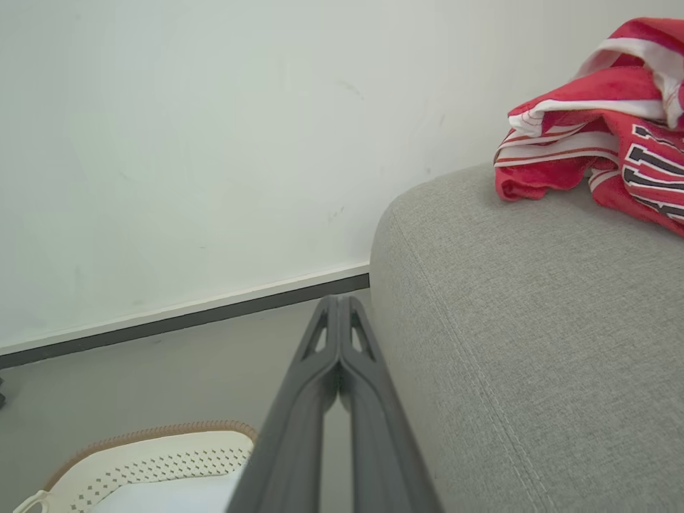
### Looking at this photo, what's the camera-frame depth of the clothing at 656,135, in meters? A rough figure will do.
It's roughly 0.25 m from the lens.

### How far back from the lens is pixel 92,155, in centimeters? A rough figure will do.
62 cm.

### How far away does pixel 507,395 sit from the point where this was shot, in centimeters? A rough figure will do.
I'd say 21 cm.

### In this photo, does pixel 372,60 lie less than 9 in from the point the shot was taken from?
Nope

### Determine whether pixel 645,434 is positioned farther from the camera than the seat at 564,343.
Nope

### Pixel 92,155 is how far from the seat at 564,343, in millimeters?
Around 748 mm, point to point.

